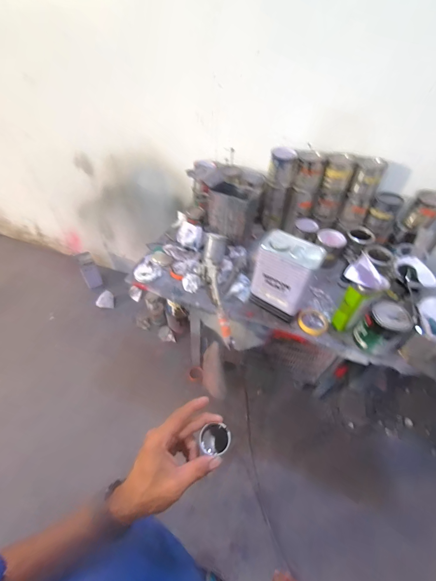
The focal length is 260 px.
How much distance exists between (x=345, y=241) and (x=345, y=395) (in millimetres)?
873

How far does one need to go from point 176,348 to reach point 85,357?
24.57 inches

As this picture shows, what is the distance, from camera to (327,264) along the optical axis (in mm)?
1045

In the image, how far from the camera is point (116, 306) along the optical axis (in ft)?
6.12

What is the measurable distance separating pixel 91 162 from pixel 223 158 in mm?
814

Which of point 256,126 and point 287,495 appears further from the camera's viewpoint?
point 287,495

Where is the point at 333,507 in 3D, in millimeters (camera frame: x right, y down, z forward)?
(532, 1001, 1186)

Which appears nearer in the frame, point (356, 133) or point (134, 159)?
point (356, 133)

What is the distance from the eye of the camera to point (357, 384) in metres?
1.34

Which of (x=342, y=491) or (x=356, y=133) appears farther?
(x=342, y=491)

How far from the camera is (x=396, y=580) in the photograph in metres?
1.02

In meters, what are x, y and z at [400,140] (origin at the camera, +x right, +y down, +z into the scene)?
(0.632, -0.519, 0.889)

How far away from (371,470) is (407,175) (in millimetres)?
1304

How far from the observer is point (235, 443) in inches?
48.33

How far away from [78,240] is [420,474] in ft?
8.29

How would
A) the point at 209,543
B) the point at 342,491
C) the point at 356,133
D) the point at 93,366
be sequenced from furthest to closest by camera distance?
the point at 93,366, the point at 342,491, the point at 209,543, the point at 356,133

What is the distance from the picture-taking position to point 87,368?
1665mm

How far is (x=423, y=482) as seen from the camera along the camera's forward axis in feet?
3.89

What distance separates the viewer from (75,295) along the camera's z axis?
186.1 centimetres

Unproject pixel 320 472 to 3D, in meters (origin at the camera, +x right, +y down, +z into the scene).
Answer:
(0.506, 0.899, 1.268)

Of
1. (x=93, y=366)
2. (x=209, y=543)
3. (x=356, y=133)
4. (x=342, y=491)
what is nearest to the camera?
(x=356, y=133)

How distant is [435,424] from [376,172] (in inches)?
51.77

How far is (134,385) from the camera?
163.0cm
